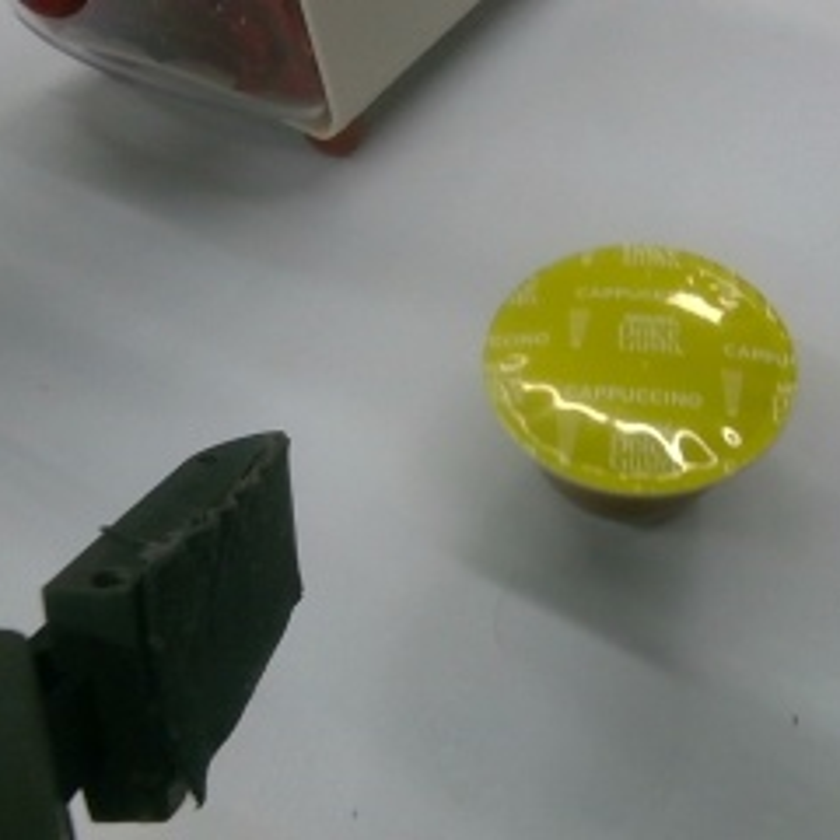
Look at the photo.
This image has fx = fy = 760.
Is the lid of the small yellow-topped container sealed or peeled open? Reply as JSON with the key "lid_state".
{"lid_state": "sealed"}
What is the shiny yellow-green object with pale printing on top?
It is a cappuccino coffee capsule.
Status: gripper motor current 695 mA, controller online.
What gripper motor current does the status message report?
695 mA
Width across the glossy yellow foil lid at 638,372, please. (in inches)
2.1 inches
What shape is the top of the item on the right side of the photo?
Round
